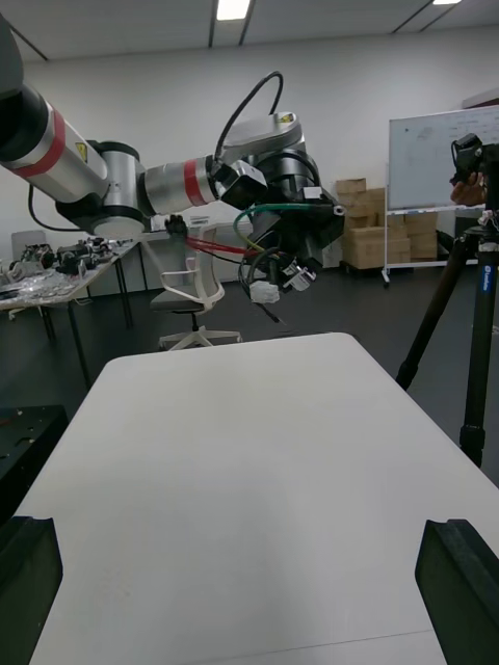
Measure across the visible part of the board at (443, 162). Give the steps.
Real span: about 92.0 cm
Endpoints: (443, 113), (443, 206)
Span in the image = 206 - 113 = 93 px
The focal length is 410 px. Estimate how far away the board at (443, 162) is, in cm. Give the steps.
Distance from the camera = focal length * real span / span in the image = 410 * 92.0 / 93 = 405.6 cm
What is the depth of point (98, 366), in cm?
303.8
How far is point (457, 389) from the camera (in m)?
2.377
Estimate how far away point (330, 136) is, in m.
4.689
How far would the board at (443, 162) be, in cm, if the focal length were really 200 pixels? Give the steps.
Distance from the camera = focal length * real span / span in the image = 200 * 92.0 / 93 = 197.8 cm
